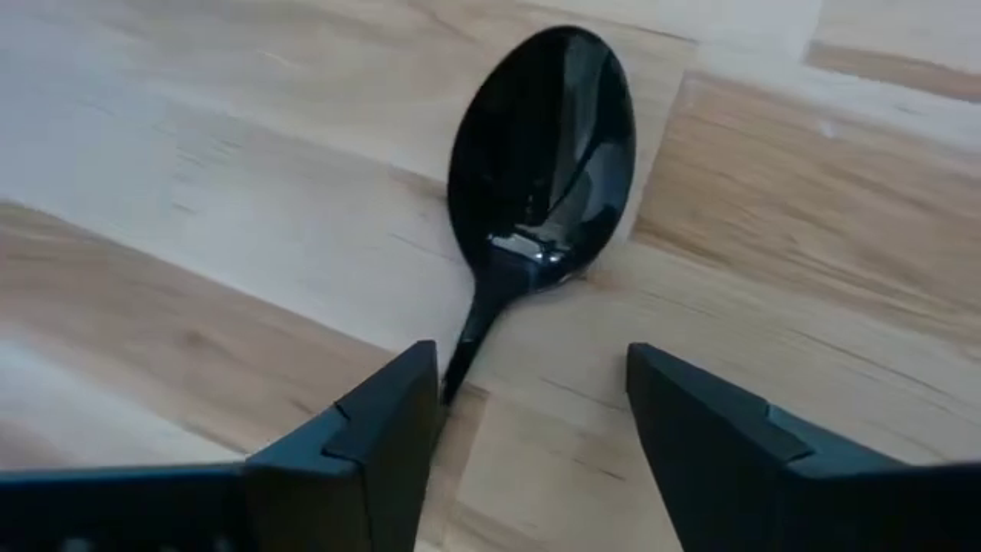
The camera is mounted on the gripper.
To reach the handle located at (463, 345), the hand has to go left.
